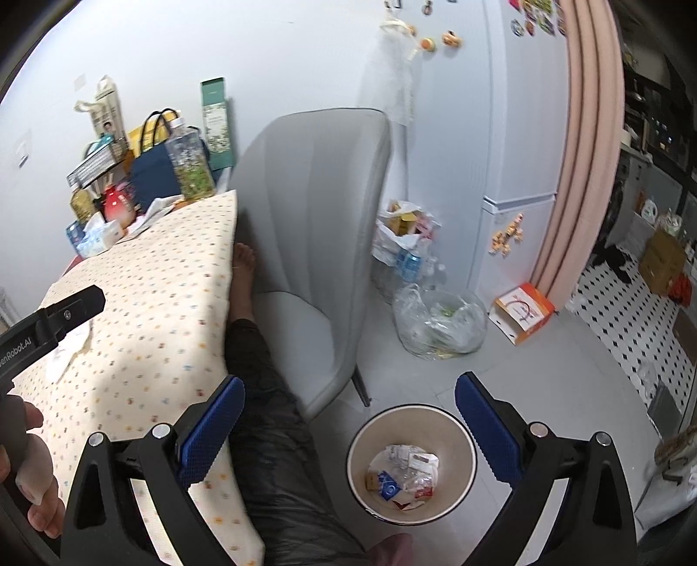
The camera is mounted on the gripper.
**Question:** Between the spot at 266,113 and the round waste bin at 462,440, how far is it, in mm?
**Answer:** I get 1167 millimeters.

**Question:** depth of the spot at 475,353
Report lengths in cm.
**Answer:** Looks like 100.2 centimeters.

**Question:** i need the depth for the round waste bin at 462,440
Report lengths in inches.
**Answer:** Around 17.1 inches.

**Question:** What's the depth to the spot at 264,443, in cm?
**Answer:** Maybe 29.7 centimeters.

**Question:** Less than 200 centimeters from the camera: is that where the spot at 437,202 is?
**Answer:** yes

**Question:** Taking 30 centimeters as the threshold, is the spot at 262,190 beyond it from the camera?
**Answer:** yes

